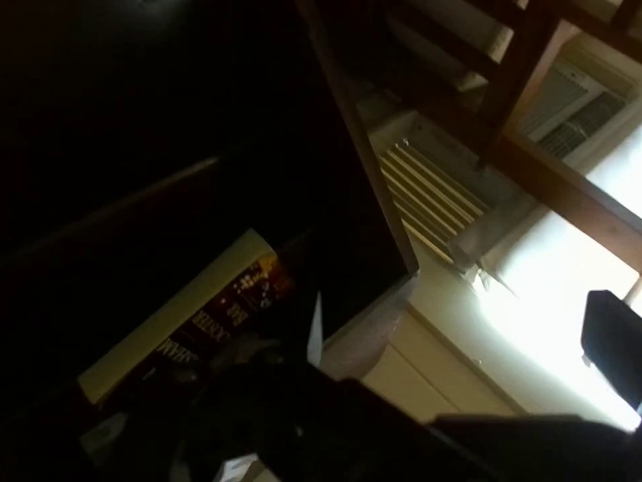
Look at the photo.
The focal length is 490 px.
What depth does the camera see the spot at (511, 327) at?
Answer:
790mm.
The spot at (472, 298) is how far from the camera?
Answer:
824mm.
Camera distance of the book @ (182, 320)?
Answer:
430mm.
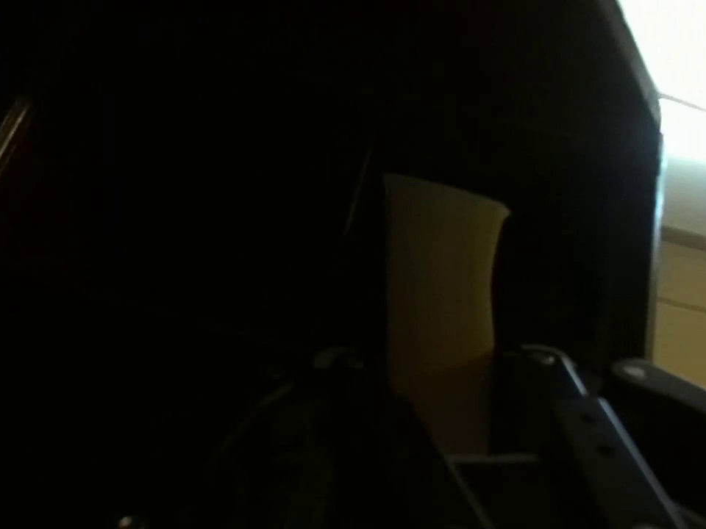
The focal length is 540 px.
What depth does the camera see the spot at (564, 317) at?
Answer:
209mm.
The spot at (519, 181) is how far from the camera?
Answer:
229mm.
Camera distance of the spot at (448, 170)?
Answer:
231mm.
